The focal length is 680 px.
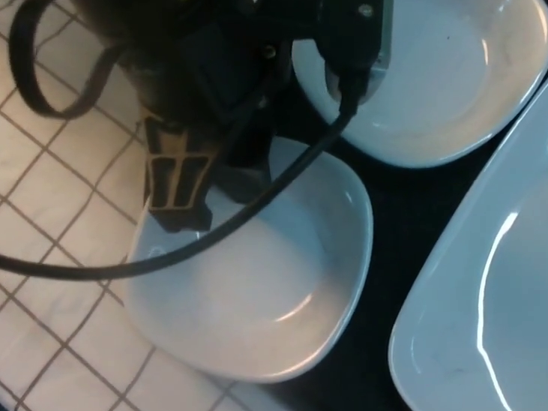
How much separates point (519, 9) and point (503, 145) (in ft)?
0.245

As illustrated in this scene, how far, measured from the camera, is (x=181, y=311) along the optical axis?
0.381 metres

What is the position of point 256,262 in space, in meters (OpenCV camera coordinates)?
(-0.010, 0.032, 0.383)

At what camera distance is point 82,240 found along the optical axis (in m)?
0.423

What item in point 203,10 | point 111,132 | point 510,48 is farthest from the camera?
point 111,132

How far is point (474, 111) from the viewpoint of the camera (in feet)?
1.176

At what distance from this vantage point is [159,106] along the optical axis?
29.7 cm

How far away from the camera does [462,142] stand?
0.349 m

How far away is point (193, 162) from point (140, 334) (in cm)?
14.0

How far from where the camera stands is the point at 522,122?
347mm

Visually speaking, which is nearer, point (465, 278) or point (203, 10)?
point (203, 10)

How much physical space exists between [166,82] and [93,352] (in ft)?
0.625

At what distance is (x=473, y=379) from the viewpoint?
33.0cm

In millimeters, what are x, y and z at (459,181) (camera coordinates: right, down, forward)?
(100, -13, 360)

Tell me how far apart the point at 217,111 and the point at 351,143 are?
0.111 m

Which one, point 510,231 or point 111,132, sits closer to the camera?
point 510,231

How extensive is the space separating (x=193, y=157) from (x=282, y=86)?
0.056 m

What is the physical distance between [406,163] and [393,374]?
0.363 ft

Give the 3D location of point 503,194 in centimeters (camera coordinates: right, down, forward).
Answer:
(12.1, -0.6, 34.9)

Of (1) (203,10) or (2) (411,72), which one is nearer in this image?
(1) (203,10)

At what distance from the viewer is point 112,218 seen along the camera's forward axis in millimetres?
421

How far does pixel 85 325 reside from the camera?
0.409 meters

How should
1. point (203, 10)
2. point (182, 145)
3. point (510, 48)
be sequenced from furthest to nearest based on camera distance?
point (510, 48), point (182, 145), point (203, 10)
